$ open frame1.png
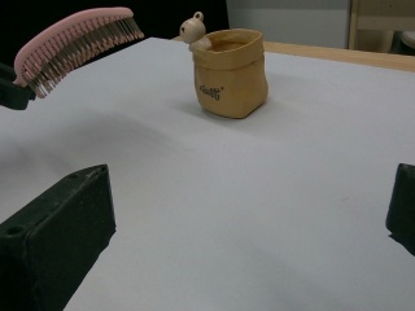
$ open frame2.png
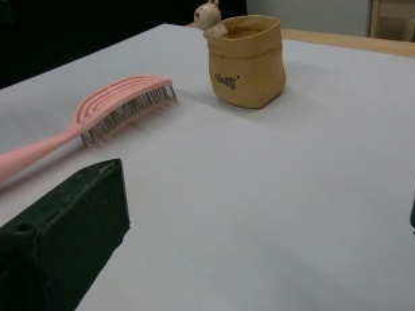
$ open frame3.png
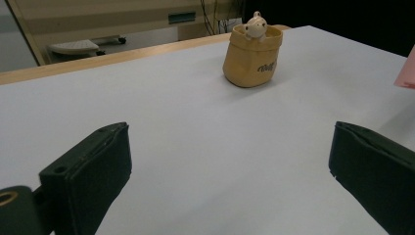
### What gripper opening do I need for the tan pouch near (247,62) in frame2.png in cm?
7.5 cm

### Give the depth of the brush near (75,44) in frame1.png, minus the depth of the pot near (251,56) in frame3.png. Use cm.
-4.7 cm

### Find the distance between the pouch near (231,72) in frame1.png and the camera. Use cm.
27.9 cm

